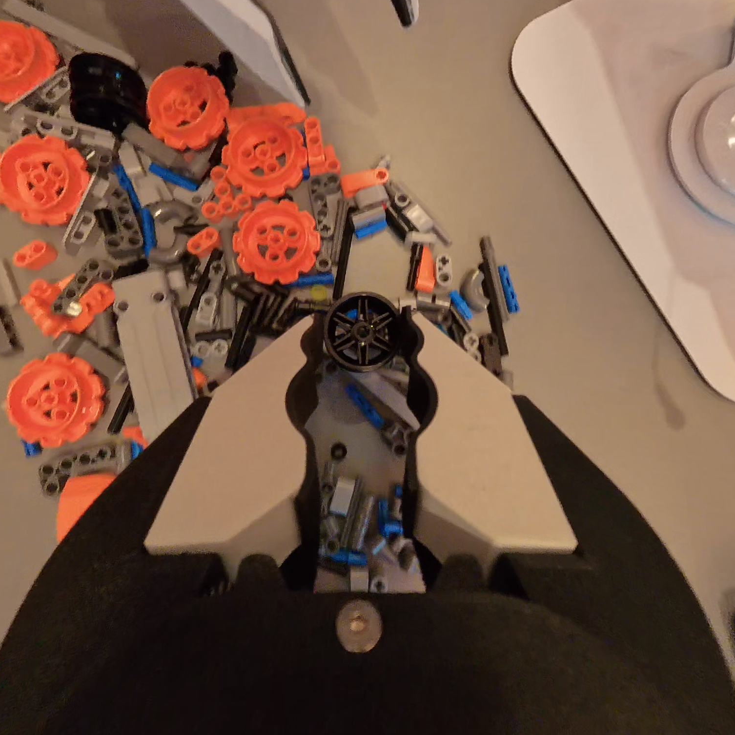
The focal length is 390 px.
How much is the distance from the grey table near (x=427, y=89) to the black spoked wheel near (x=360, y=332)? I'd say 14 cm.
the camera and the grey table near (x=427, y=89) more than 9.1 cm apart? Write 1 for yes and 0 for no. 1
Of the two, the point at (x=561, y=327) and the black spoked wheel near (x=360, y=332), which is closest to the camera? That would be the black spoked wheel near (x=360, y=332).
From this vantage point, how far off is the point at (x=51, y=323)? The depth is 17 cm.
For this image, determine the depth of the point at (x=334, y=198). 19 cm from the camera.
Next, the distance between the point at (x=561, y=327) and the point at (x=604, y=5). About 17 cm, straight-line.
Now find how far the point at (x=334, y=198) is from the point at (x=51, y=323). Looks like 14 cm.
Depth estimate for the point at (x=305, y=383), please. It's roughly 10 cm from the lens.
